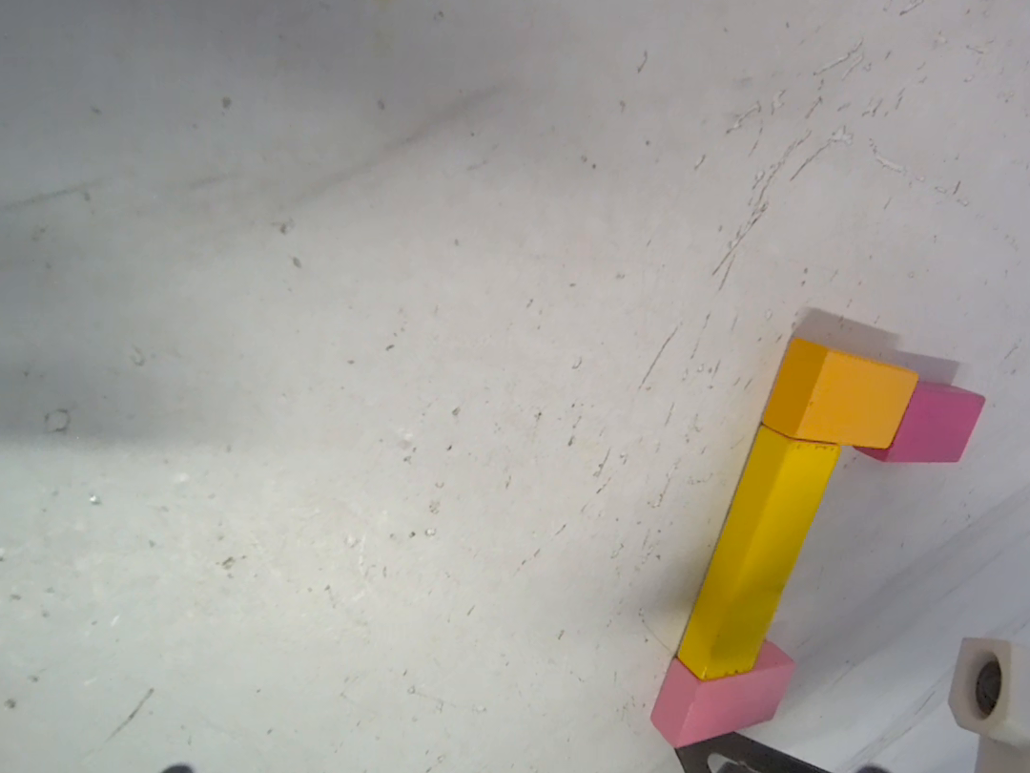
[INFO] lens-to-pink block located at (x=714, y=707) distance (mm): 249
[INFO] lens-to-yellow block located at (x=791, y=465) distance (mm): 217
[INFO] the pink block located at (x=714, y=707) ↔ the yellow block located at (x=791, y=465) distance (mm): 96
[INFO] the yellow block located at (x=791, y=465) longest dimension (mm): 90
